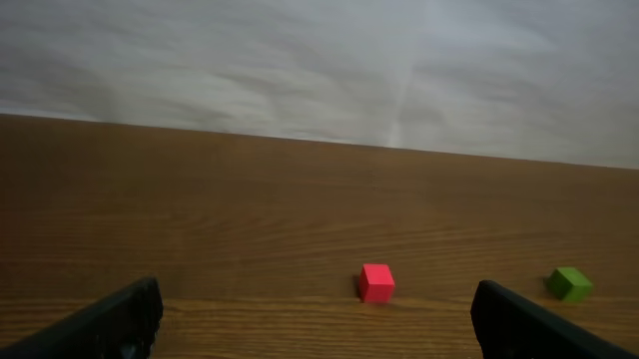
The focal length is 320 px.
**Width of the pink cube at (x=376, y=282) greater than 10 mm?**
Yes

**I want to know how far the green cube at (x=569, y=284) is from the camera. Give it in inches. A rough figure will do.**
14 in

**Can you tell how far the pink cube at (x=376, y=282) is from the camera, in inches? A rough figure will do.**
12 in

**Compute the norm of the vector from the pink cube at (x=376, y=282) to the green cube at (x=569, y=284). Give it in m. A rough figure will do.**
0.23 m

